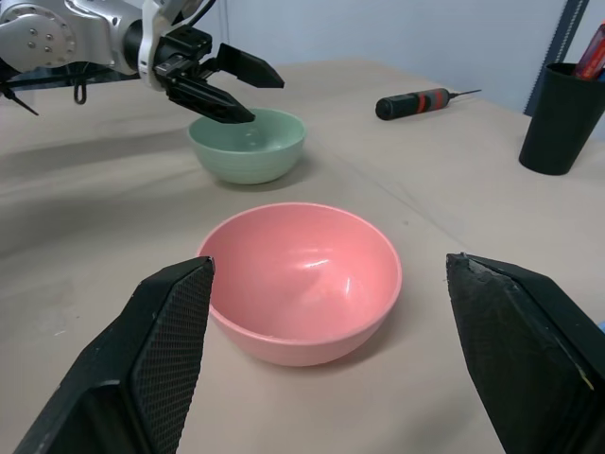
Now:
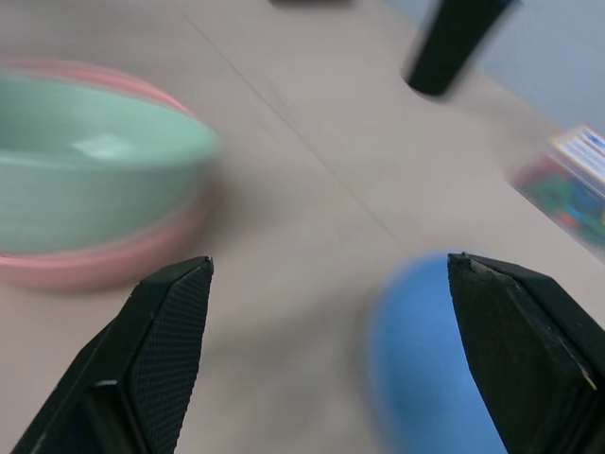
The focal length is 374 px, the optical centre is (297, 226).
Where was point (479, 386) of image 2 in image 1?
on the gripper
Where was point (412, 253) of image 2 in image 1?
hidden
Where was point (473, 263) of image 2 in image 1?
on the gripper
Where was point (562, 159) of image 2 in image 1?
out of view
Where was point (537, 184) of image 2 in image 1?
out of view
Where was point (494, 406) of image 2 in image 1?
on the gripper
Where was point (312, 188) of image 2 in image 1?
hidden
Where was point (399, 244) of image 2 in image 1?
hidden
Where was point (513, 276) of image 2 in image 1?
on the gripper
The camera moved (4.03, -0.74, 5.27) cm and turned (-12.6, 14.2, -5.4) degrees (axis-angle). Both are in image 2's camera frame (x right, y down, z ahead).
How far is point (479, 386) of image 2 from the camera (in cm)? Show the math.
In image 1: it moves with the camera, so can't triangulate
Estimated depth ≈ 8.1 cm
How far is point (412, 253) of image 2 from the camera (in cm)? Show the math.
In image 1: hidden, so can't triangulate
Estimated depth ≈ 28.0 cm
